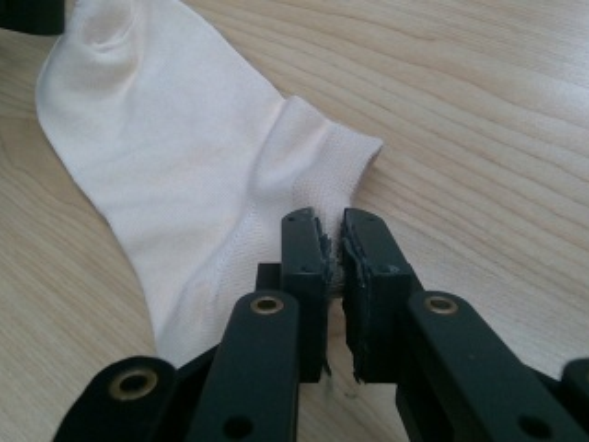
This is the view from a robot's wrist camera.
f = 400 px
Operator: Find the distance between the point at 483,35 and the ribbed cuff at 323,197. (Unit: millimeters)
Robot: Approximately 112 millimeters.
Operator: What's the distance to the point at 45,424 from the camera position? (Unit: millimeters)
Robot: Approximately 117 millimeters.
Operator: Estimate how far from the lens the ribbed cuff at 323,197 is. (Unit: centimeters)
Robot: Approximately 11.6 centimeters.
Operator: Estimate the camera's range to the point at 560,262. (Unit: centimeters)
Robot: Approximately 11.9 centimeters.
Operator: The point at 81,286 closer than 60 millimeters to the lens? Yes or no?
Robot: No.
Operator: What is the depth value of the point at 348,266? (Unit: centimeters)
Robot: Approximately 8.6 centimeters.
